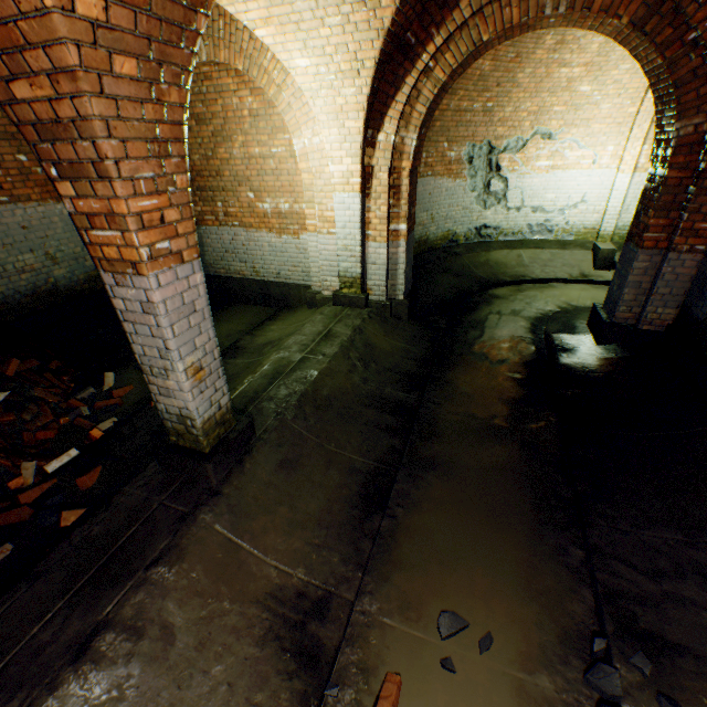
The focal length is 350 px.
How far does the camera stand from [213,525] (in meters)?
2.77

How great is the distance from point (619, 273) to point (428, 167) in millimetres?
4375

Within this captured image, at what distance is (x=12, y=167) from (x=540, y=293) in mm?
9871

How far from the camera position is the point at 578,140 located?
823 centimetres

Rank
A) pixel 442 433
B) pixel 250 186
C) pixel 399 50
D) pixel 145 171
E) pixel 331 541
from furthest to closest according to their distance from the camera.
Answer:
pixel 250 186
pixel 399 50
pixel 442 433
pixel 331 541
pixel 145 171

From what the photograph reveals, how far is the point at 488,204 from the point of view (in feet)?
29.6

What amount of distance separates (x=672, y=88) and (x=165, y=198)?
5.44m

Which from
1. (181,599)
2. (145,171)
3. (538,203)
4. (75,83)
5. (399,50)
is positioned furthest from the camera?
(538,203)

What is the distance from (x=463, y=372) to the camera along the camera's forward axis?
529 cm

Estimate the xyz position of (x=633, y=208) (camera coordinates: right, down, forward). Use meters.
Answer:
(6.81, -3.53, 8.60)

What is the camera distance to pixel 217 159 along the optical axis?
660 centimetres

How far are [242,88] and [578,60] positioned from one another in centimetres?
652

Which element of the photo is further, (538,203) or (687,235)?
(538,203)

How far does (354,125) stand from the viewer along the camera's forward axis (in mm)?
4914

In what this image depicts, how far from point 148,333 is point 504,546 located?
3.30 meters

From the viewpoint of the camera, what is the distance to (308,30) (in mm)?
4148

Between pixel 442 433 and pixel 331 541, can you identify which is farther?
pixel 442 433

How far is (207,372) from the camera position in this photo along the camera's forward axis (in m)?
2.88

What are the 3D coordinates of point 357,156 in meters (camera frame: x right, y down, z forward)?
(0.06, -2.87, 5.15)

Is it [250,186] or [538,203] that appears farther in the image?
[538,203]

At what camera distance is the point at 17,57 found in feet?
5.42

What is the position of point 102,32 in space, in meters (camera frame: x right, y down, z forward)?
(-1.15, -1.47, 1.62)

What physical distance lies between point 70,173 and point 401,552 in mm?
3490
